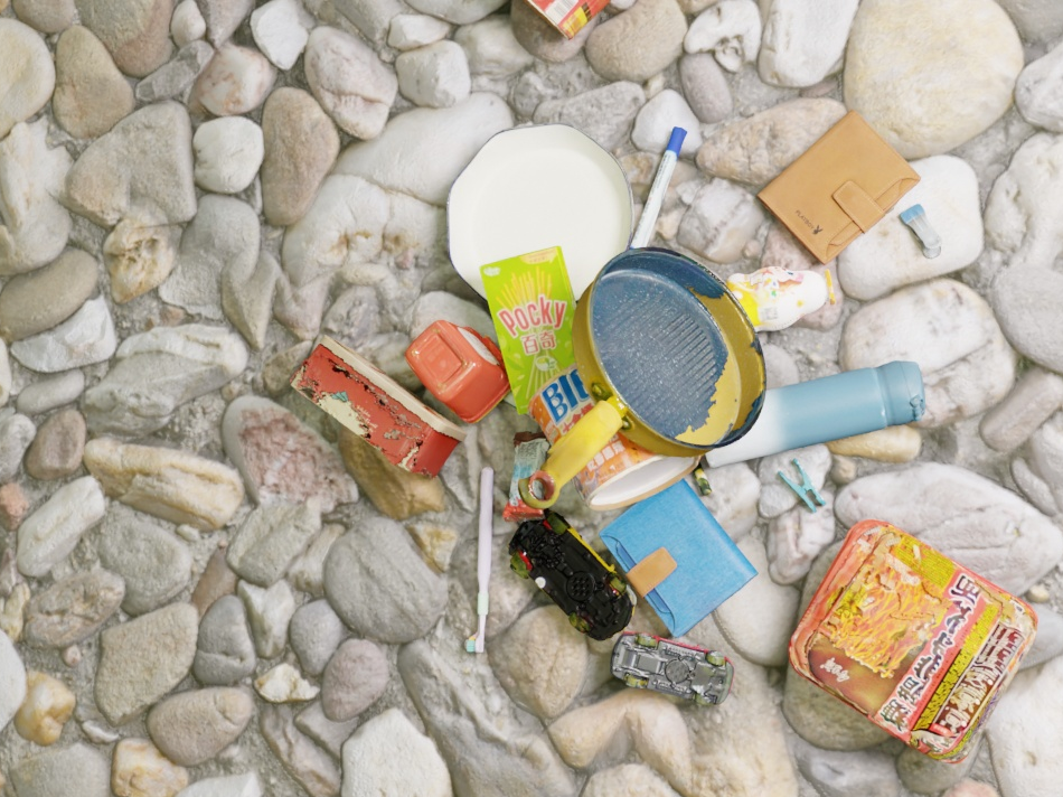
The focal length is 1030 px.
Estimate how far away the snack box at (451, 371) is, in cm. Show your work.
Edges: (424, 329), (496, 405)
Physical size parallel to the image plane ~ 10.7 cm
Size in the image = sqrt((496 - 424)**2 + (405 - 329)**2) = 105 px
Distance from the camera = focal length * physical size / size in the image = 1030 * 10.7 / 105 = 105.0 cm
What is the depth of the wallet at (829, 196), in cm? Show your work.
Edges: (792, 234), (890, 145)
Physical size parallel to the image plane ~ 13.4 cm
Size in the image = sqrt((890 - 792)**2 + (234 - 145)**2) = 132 px
Distance from the camera = focal length * physical size / size in the image = 1030 * 13.4 / 132 = 104.6 cm
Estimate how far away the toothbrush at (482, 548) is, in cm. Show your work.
Edges: (491, 467), (475, 653)
Physical size parallel to the image plane ~ 19.3 cm
Size in the image = sqrt((491 - 475)**2 + (653 - 467)**2) = 187 px
Distance from the camera = focal length * physical size / size in the image = 1030 * 19.3 / 187 = 106.3 cm
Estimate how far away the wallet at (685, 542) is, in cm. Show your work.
Edges: (634, 503), (716, 608)
Physical size parallel to the image plane ~ 13.1 cm
Size in the image = sqrt((716 - 634)**2 + (608 - 503)**2) = 133 px
Distance from the camera = focal length * physical size / size in the image = 1030 * 13.1 / 133 = 101.5 cm
